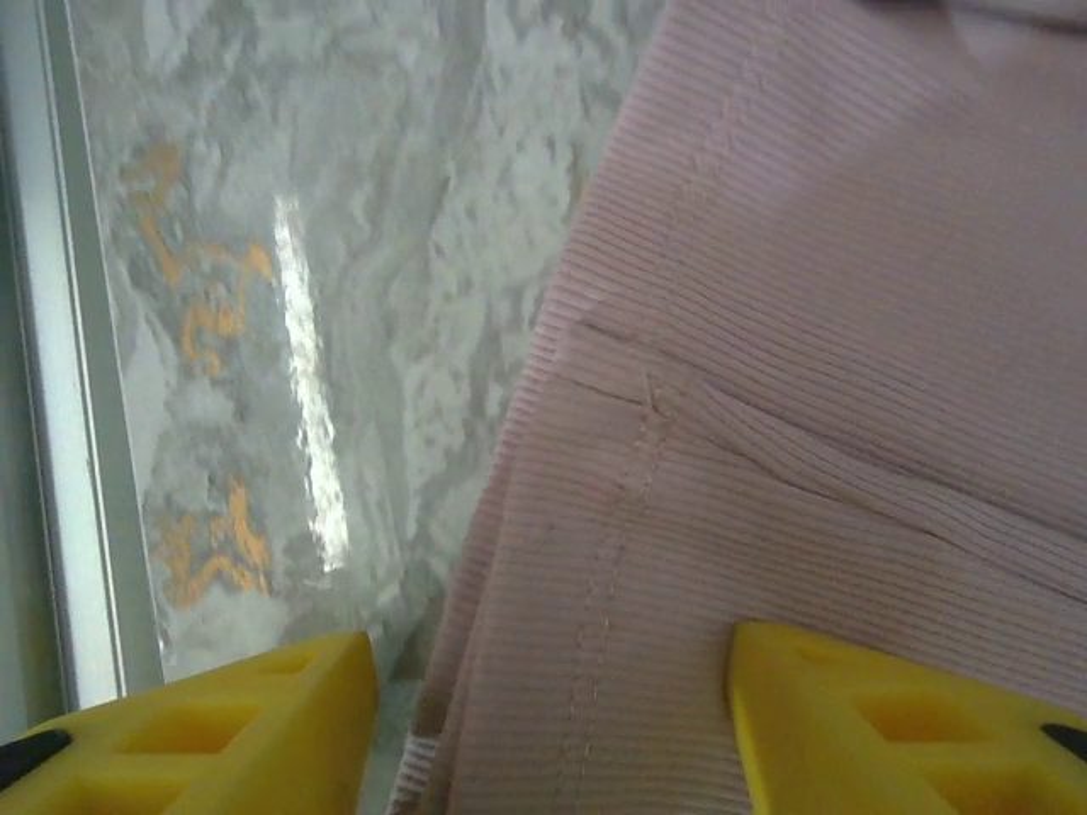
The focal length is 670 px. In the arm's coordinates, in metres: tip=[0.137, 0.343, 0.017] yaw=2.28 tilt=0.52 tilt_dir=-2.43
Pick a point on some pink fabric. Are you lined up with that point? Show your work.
Pink fabric: at (799, 408)
Spot straight below the gripper: (553, 659)
Gap right in the image ≈ 0.036 m
Gap up in the image ≈ 0.035 m
Image right, in the arm's axes = (cos(yaw), sin(yaw)) = (cos(2.28), sin(2.28)) = (-0.651, 0.759)
Image up, in the arm's axes = (-sin(yaw), cos(yaw)) = (-0.759, -0.651)
Move = gap right × image right + gap up × image up = 0.036 × (-0.651, 0.759) + 0.035 × (-0.759, -0.651) = (-0.050, 0.005) m
Target = tip + move = (0.137, 0.343) + (-0.050, 0.005) = (0.087, 0.348) m
Distance to move = √((-0.050)² + 0.005²) = 0.050 m
Lined up (within 0.02 m)? 0.050 ≥ 0.02, so no
